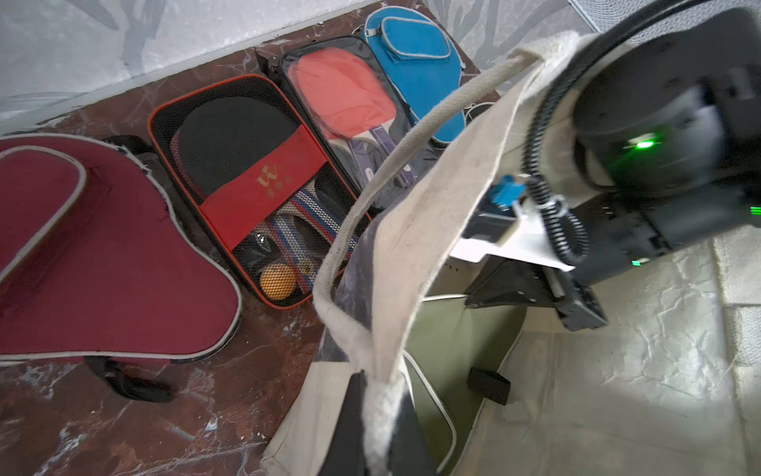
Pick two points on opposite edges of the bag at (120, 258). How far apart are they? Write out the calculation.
True span ~ 23.0 cm
Edges: (120, 148), (120, 394)
Span in the image = 394 - 148 = 246 px
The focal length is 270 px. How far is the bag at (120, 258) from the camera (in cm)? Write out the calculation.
Distance from the camera = focal length * true span / span in the image = 270 * 23.0 / 246 = 25.2 cm
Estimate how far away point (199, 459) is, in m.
0.260
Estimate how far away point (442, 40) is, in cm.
51.9
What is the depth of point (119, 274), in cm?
25.2
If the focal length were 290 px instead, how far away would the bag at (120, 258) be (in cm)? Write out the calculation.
Distance from the camera = focal length * true span / span in the image = 290 * 23.0 / 246 = 27.1 cm
